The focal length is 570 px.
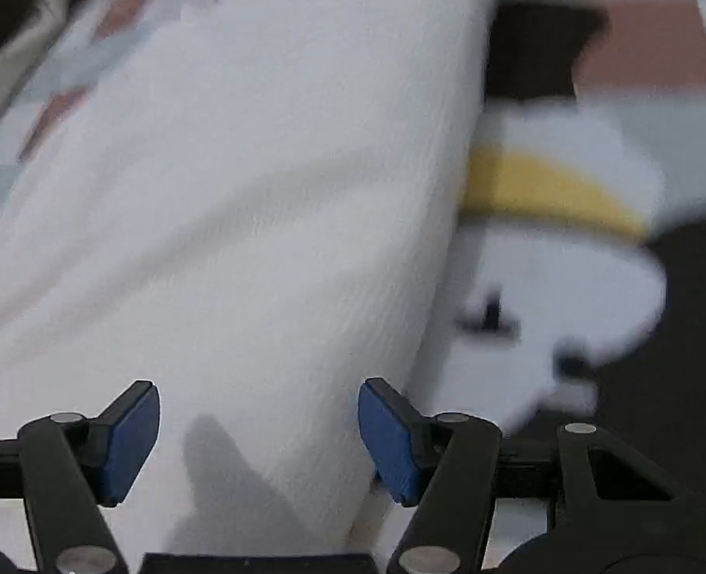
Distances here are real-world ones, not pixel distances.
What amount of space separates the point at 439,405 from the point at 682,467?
0.281ft

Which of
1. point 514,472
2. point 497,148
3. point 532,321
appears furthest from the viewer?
point 497,148

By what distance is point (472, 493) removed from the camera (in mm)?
73

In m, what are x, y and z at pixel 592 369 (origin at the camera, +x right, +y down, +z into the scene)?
(0.079, 0.027, 0.176)

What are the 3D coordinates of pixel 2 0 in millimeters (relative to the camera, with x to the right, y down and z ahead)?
(-327, -276, 426)

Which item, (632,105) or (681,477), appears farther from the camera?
(632,105)

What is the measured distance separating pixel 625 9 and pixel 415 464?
0.246 metres

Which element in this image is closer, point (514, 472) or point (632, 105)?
point (514, 472)

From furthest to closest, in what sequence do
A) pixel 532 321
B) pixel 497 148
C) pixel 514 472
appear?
1. pixel 497 148
2. pixel 532 321
3. pixel 514 472

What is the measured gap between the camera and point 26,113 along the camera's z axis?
16.79 inches

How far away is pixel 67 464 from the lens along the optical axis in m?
0.071

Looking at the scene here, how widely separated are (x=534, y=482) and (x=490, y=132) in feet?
0.572

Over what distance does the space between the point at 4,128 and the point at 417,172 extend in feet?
1.395

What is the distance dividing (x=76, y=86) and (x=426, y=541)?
0.457m

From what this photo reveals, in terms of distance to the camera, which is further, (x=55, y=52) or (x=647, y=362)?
(x=55, y=52)

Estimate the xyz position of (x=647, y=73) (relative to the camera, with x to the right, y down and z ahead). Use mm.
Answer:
(131, -87, 213)

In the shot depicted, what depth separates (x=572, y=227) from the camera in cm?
19.9

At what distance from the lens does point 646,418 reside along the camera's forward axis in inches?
6.39

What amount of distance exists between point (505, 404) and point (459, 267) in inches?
2.14

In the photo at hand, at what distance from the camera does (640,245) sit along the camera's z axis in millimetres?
186

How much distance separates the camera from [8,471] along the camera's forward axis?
7.6 centimetres

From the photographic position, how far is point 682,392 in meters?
0.161

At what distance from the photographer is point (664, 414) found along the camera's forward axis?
6.31 inches
